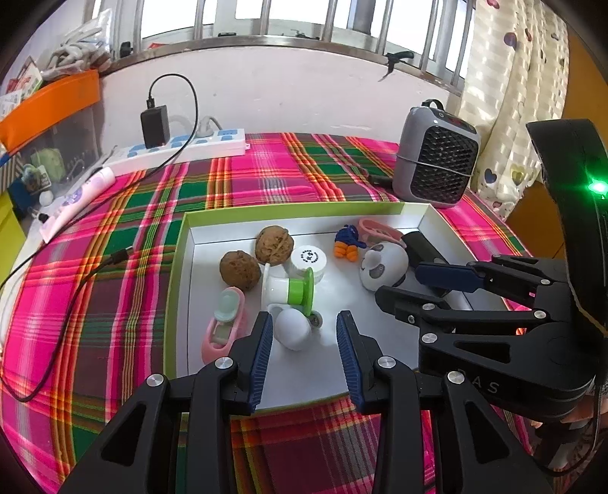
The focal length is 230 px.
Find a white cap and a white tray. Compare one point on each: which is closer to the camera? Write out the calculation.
White cap: pixel (307, 256), depth ≈ 17.1 cm
White tray: pixel (311, 374), depth ≈ 13.0 cm
Comparison: 13.0 < 17.1
Closer to the camera: white tray
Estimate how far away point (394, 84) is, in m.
0.43
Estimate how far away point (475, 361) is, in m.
0.06
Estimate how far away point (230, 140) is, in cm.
31.4
